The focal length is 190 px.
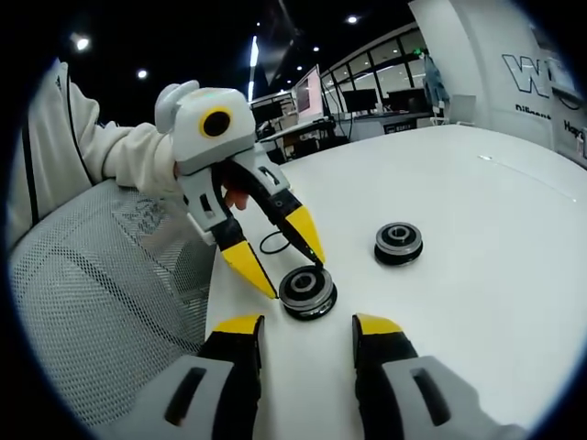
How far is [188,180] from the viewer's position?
0.149 m

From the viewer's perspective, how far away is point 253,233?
0.901ft

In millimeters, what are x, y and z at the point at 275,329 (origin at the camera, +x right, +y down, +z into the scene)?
(-21, 79, 132)

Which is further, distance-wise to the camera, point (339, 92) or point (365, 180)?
point (339, 92)

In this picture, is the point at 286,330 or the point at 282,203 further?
the point at 282,203

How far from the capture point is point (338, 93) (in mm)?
4162

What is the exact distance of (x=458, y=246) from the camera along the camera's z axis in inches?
5.47

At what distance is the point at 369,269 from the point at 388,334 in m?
0.081

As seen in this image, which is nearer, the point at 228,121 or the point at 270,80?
the point at 228,121

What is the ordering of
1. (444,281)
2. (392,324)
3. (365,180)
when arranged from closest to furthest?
(392,324) < (444,281) < (365,180)

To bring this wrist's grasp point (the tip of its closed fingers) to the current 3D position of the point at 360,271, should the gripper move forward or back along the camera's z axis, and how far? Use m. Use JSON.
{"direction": "forward", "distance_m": 0.033}

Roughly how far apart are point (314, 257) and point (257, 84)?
17.876ft

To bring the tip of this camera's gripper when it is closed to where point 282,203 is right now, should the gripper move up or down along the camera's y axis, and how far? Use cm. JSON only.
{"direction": "up", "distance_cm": 8.0}

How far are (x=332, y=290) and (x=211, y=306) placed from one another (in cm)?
12.3

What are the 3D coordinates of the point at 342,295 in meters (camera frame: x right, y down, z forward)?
(0.031, 0.055, 0.143)

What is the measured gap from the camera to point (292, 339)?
0.395ft

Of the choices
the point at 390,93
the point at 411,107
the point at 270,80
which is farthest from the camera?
the point at 390,93

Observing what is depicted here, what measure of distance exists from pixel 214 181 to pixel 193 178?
0.020 meters

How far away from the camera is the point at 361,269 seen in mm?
160

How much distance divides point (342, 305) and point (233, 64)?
4519mm

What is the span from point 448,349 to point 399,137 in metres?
0.728

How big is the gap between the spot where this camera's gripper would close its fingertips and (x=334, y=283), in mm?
31

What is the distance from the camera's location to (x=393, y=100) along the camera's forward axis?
2207 mm

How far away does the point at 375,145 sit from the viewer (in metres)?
0.556

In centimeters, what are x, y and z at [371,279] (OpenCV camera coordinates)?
(5.5, 4.4, 14.8)

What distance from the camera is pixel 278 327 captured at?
133 mm

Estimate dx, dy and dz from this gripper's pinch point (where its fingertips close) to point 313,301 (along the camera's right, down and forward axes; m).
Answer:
(0.003, -0.010, 0.001)
